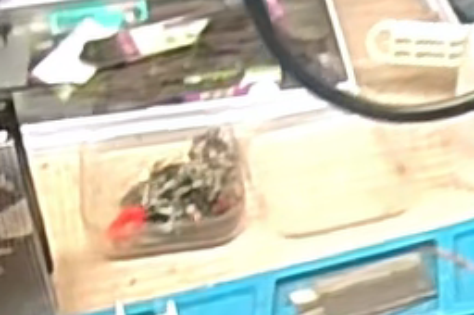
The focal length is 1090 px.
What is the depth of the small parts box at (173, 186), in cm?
42.1
